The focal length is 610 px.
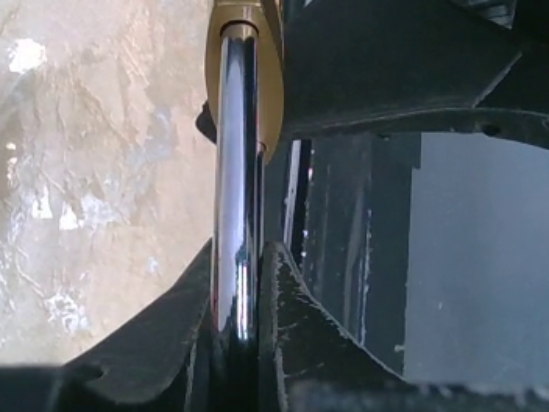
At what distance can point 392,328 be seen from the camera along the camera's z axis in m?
0.468

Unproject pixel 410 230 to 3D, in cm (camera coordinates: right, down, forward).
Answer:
(11.0, 1.9, 49.3)

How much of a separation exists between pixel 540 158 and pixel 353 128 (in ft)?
1.850

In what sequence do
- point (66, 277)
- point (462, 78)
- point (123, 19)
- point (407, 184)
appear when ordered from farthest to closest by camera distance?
point (407, 184) → point (123, 19) → point (66, 277) → point (462, 78)

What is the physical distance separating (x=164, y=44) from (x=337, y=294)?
0.207 meters

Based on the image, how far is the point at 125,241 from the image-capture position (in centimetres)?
33.4

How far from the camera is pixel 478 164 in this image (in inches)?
22.46

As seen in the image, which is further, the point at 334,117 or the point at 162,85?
the point at 162,85

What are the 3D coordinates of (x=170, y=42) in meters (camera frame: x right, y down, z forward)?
(-0.063, -0.099, 0.362)

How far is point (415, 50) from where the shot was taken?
163 mm

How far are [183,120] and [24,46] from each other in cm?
9.9

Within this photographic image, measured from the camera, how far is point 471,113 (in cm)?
15.6

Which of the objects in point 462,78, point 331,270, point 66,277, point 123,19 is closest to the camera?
point 462,78

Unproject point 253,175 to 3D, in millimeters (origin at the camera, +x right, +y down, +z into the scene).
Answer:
(-3, -5, 97)

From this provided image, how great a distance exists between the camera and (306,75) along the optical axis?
6.57 inches

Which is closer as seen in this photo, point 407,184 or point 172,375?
point 172,375

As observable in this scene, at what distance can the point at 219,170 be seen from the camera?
0.098m

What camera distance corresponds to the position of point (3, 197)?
0.960ft

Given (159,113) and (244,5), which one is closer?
(244,5)

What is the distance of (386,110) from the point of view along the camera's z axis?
0.158m

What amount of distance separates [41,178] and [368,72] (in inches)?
7.97

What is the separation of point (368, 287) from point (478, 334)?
152mm

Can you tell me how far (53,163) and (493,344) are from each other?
0.426m
